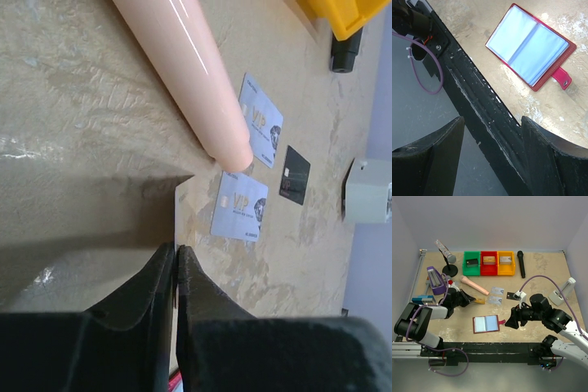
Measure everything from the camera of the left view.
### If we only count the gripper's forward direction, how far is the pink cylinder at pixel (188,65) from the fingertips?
67 millimeters

